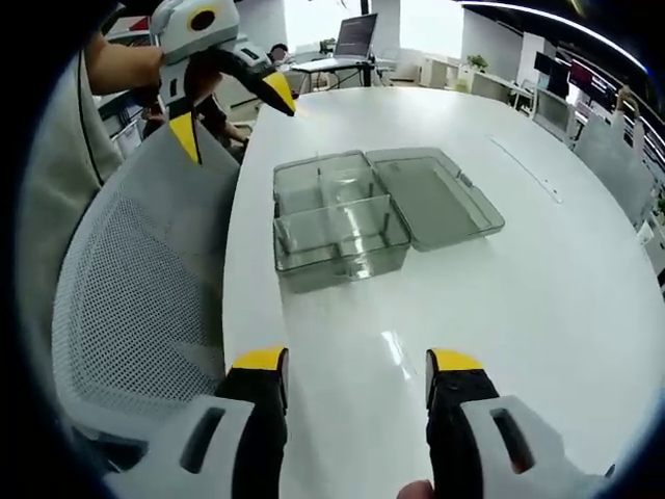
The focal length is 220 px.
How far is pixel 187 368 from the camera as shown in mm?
146

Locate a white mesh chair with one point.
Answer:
(134, 300)

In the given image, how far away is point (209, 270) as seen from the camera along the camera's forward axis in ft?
0.80

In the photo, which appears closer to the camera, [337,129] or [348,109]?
[337,129]

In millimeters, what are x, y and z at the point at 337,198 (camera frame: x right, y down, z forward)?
(-15, -66, 257)

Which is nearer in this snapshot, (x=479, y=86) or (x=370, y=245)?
(x=370, y=245)

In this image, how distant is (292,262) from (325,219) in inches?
2.31

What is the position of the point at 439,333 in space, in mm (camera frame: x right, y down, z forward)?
(80, 71, 176)

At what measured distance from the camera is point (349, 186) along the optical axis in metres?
0.25

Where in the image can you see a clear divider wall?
[331, 213]

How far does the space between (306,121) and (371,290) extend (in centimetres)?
46.3

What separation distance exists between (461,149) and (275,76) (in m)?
0.38

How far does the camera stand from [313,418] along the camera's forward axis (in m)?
0.14

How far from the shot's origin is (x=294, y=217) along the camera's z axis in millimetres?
192

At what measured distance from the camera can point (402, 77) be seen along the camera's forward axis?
3453 millimetres

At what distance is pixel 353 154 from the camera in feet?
0.87

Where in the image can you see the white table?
(540, 300)

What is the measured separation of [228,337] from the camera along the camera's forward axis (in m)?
0.18

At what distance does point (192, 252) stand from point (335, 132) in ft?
1.15

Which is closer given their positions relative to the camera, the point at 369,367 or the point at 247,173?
the point at 369,367
